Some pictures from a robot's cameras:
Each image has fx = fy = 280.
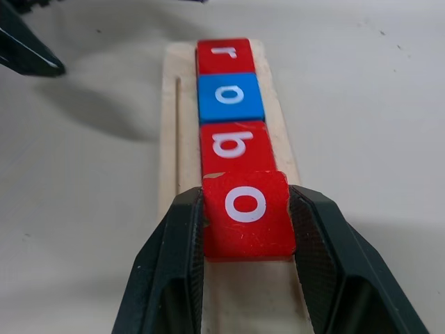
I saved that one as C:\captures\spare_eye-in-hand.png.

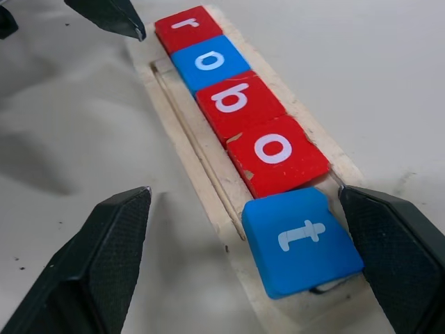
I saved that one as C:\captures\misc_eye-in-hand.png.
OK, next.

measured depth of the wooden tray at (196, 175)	11.5 cm
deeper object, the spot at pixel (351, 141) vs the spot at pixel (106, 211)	the spot at pixel (351, 141)
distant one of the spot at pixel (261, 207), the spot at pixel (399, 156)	the spot at pixel (399, 156)
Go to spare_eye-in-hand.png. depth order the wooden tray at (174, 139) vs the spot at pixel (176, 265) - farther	the wooden tray at (174, 139)
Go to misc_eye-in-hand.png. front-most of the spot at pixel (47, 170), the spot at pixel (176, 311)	the spot at pixel (176, 311)
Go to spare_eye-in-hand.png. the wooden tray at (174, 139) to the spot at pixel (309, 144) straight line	6.4 cm
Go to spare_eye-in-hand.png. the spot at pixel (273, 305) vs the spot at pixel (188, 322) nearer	the spot at pixel (188, 322)
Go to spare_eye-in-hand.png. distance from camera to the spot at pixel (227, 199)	9.6 cm
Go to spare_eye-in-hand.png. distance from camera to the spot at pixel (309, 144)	13.0 cm
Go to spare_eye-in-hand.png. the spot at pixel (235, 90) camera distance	13.2 cm
